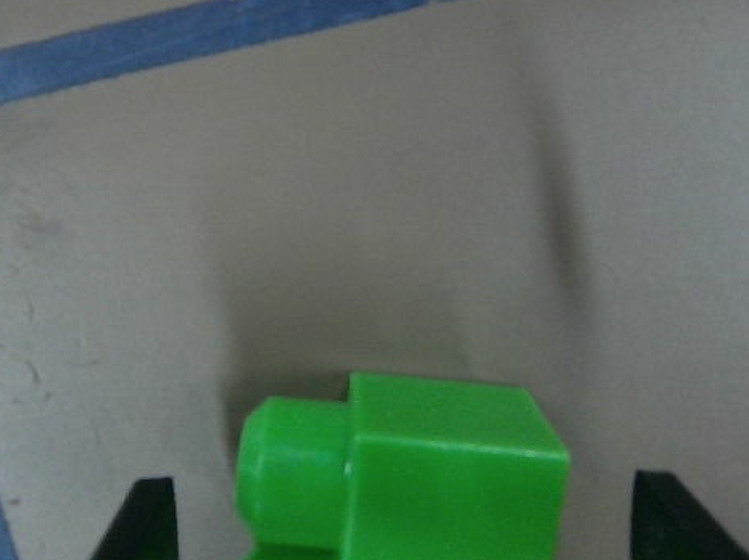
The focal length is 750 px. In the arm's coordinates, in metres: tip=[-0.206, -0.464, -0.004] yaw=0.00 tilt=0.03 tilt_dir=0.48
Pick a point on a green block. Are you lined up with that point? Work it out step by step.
Green block: at (414, 494)
Where the gripper would land: (399, 491)
Offset right in the image ~ 0.000 m
Offset up in the image ~ 0.014 m
Image right, in the arm's axes = (cos(yaw), sin(yaw)) = (cos(0.00), sin(0.00)) = (1.000, 0.000)
Image up, in the arm's axes = (-sin(yaw), cos(yaw)) = (0.000, 1.000)
Move = offset right * image right + offset up * image up = 0.000 * (1.000, 0.000) + 0.014 * (0.000, 1.000) = (0.000, 0.014) m
Goal = tip + move = (-0.206, -0.464) + (0.000, 0.014) = (-0.206, -0.450) m
Length of the move = sqrt(0.000**2 + 0.014**2) = 0.014 m
Lined up (within 0.02 m)? 0.014 < 0.02, so yes
